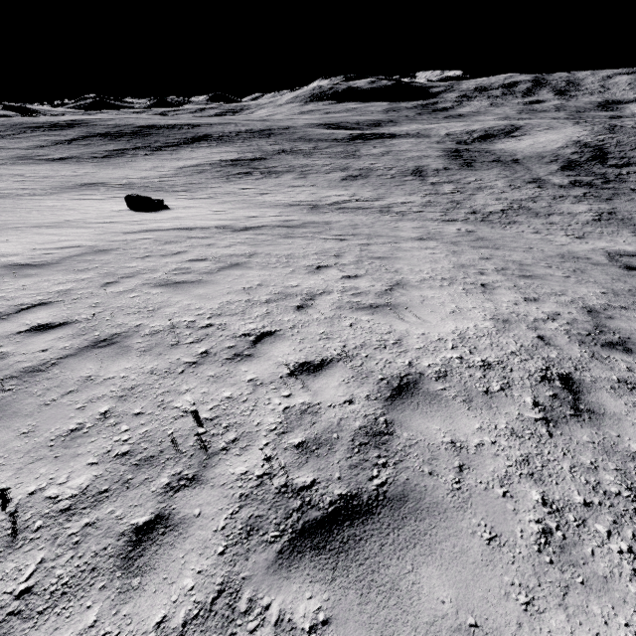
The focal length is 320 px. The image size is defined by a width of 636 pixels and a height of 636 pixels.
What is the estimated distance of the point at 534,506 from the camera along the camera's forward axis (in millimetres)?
2539

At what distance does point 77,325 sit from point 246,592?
15.3 ft

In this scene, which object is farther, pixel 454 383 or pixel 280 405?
pixel 454 383

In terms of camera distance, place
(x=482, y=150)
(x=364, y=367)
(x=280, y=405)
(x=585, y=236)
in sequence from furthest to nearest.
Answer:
1. (x=482, y=150)
2. (x=585, y=236)
3. (x=364, y=367)
4. (x=280, y=405)

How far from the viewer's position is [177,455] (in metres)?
2.84

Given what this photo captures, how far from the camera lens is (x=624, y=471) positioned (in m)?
2.91

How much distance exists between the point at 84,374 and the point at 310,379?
2.72 meters

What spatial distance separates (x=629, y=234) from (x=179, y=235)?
24514 mm

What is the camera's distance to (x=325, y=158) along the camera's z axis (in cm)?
4334

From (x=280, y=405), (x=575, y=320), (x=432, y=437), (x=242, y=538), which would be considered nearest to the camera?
(x=242, y=538)

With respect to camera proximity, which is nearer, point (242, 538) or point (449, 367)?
point (242, 538)

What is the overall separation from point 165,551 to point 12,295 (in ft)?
20.4

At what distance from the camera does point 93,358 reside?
4.13 meters

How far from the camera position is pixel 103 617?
6.07 ft

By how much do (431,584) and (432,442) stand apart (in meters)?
1.21

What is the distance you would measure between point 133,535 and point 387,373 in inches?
116

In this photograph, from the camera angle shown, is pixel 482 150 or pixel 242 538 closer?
pixel 242 538

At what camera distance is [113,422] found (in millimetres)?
3162

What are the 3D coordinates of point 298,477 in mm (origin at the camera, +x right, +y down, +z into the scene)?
(-164, 1350, 2691)

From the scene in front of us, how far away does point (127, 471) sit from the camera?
2.69m

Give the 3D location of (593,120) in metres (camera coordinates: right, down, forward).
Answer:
(57.34, -41.02, 66.12)

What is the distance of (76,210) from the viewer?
16125 millimetres

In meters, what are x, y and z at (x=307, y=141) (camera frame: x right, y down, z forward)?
(-1.83, -30.85, 55.62)
